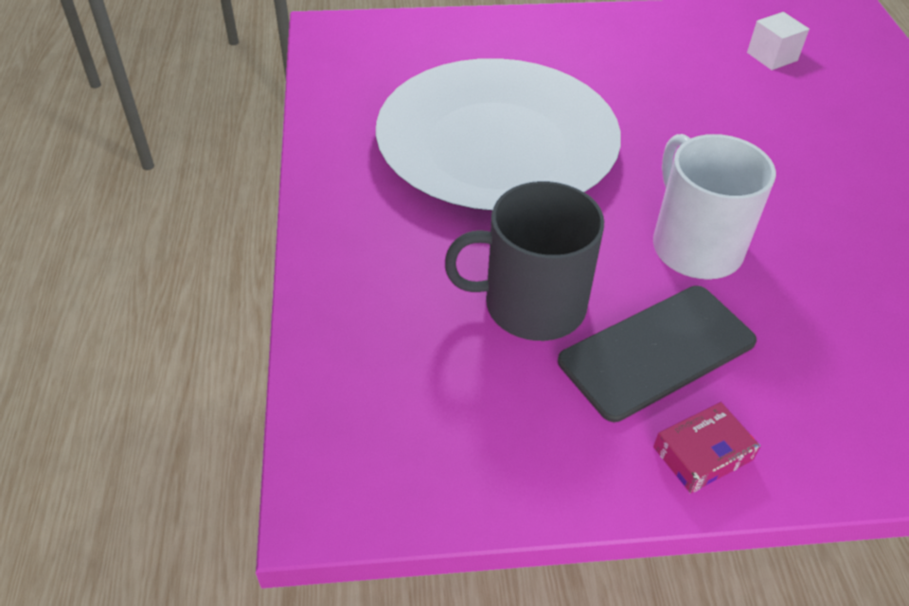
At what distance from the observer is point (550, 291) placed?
2.201 feet

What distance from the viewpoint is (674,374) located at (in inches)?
27.04

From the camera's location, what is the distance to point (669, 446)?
62.7 centimetres

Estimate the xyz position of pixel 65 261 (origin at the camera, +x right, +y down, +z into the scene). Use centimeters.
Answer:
(-81.0, -8.6, 179.4)

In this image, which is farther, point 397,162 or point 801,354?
point 397,162

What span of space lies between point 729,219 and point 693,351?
11.5 cm

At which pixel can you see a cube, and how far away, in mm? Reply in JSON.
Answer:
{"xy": [777, 41], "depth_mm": 966}

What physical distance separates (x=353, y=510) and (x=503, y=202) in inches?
10.48

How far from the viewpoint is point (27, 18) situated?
2410 mm

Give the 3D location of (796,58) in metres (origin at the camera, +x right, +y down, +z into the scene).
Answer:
(0.397, -0.284, 0.999)

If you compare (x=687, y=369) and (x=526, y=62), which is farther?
(x=526, y=62)

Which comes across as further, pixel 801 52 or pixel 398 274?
pixel 801 52

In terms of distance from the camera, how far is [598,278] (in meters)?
0.766

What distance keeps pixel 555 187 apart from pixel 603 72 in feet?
1.103

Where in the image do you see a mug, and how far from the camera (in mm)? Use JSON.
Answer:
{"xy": [705, 218], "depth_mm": 718}

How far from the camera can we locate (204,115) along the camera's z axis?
7.000 ft

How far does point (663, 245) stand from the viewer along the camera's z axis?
773 mm

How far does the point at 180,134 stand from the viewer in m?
2.080

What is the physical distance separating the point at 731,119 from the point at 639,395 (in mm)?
399
